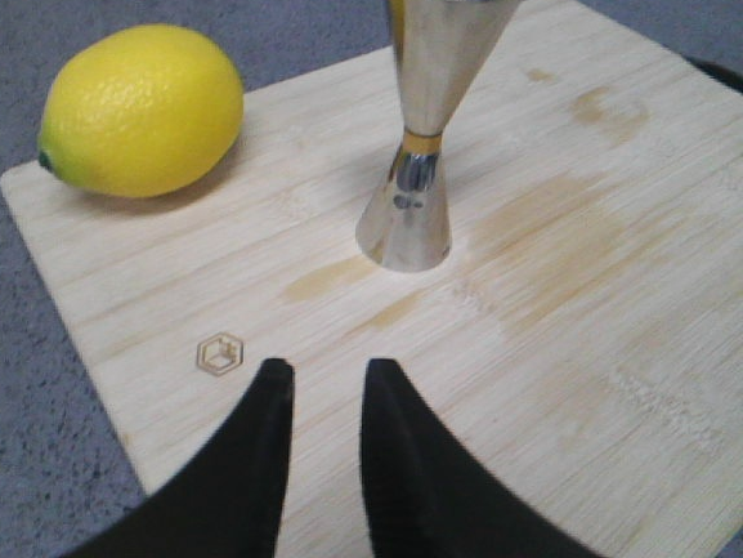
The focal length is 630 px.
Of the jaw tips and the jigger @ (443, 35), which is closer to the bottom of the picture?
The jaw tips
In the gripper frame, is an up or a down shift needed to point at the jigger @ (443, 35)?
Up
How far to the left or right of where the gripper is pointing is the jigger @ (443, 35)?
Right 3.4 centimetres
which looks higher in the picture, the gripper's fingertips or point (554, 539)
The gripper's fingertips
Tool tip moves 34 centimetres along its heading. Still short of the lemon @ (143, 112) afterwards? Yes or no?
No
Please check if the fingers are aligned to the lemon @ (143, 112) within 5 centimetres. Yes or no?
No
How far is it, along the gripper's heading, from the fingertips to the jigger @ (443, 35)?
9.6 centimetres
